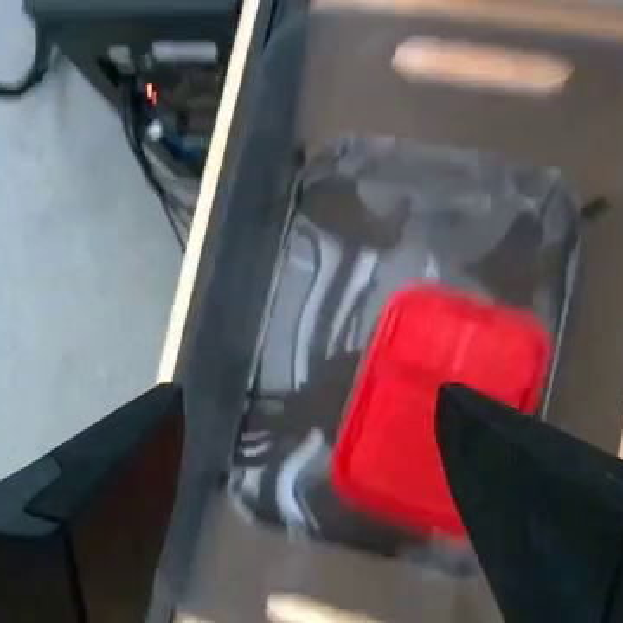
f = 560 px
> Would the red lid seen at (450,338) remain out ahead of the end effector after it moves 100 mm forward?
no
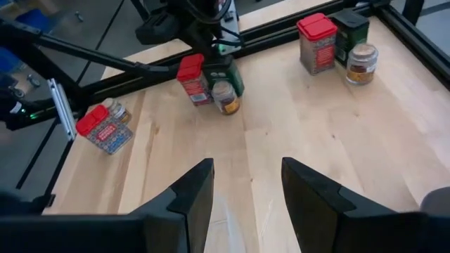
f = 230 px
> Would the container seen at (99,126) remain out ahead of the end effector after it moves 420 mm forward?
no
